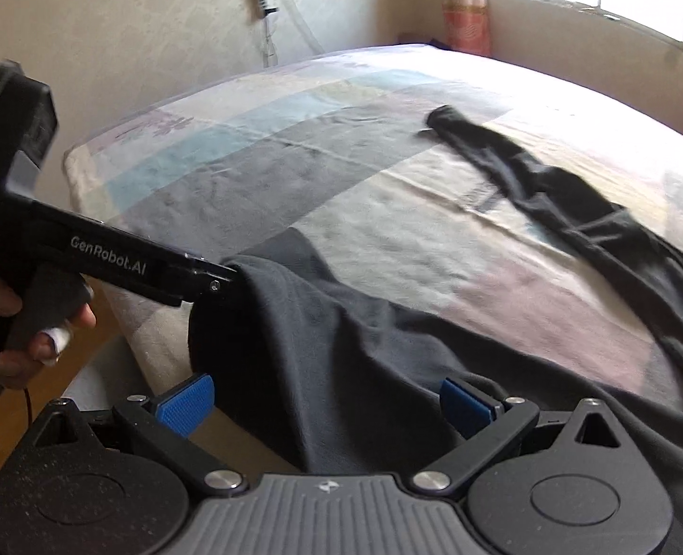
Point (170, 356) has a depth from the camera of 0.24 m.
Point (423, 395) lies at roughly 0.16 m from the camera.
The estimated distance from point (170, 356) to point (493, 339) is 0.23 m.
